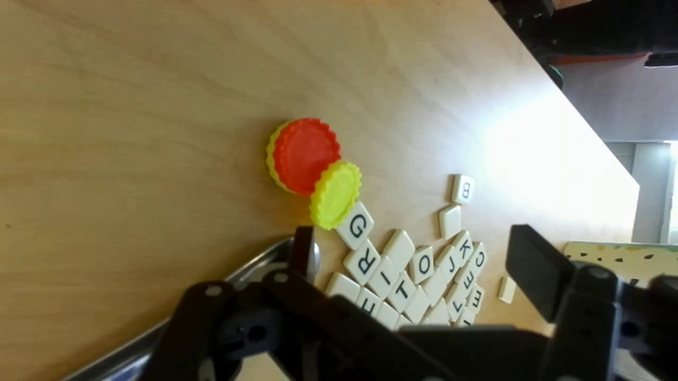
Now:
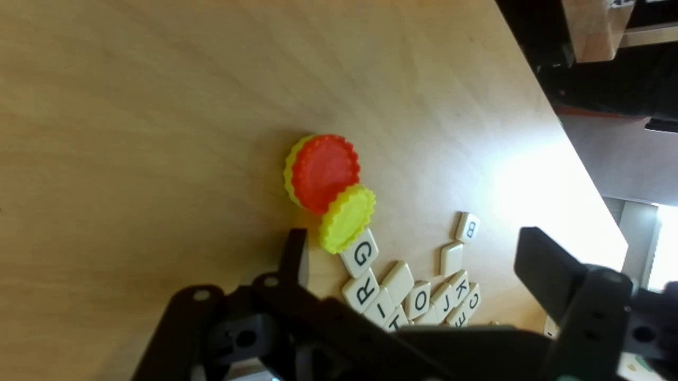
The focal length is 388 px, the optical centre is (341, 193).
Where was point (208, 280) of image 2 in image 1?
[211, 268]
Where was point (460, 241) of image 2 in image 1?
[456, 203]
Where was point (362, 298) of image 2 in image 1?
[364, 268]
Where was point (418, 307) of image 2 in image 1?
[423, 270]
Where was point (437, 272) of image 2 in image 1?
[438, 235]
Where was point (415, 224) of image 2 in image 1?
[407, 192]
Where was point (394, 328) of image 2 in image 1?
[401, 293]
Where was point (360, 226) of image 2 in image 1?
[350, 200]
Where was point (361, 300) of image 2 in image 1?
[363, 270]
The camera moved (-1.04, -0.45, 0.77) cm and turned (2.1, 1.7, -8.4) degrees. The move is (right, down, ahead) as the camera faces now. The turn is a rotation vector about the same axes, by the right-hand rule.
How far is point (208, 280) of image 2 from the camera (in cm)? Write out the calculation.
Same point in image 1: (211, 268)
Lens distortion: small
Corrected for the turn = (211, 268) rotated by (-2.1, -1.7, 8.4) degrees = (186, 263)
Parallax in x = 186 − 208 = -22 px
Pixels from centre = 186 − 341 = -155 px
Depth = (focal length × move right − pixels from centre × move ahead) ÷ parallax = (388 × (-1.04) − (-155) × 0.77) ÷ (-22) = (-403.52 − (-119.35)) ÷ (-22) = -284.17 ÷ (-22) = 12.9 cm
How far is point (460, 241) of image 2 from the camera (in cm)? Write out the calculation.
Same point in image 1: (456, 203)
Lens distortion: small
Corrected for the turn = (456, 203) rotated by (-2.1, -1.7, 8.4) degrees = (440, 233)
Parallax in x = 440 − 460 = -20 px
Pixels from centre = 440 − 341 = 99 px
Depth = (focal length × move right − pixels from centre × move ahead) ÷ parallax = (388 × (-1.04) − 99 × 0.77) ÷ (-20) = (-403.52 − 76.23) ÷ (-20) = -479.75 ÷ (-20) = 24.0 cm
